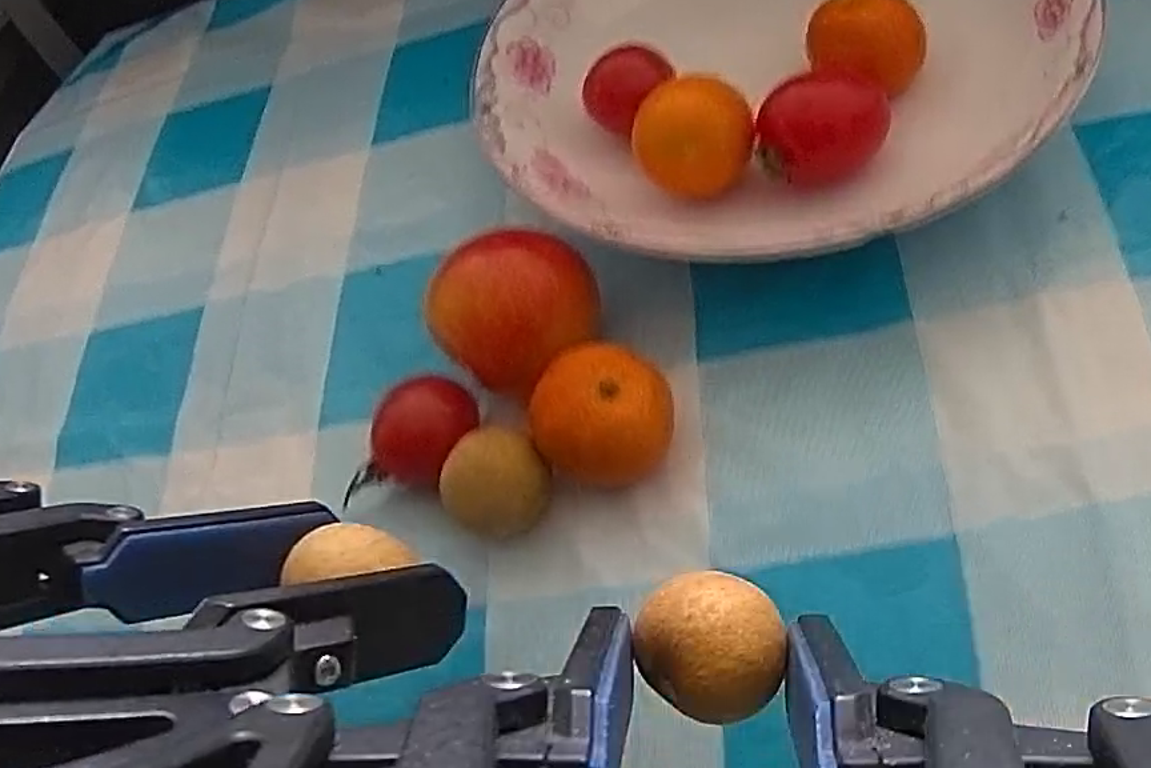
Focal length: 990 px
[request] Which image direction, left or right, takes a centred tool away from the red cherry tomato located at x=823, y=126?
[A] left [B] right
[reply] A
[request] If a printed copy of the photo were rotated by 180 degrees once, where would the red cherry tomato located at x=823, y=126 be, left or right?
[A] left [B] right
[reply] A
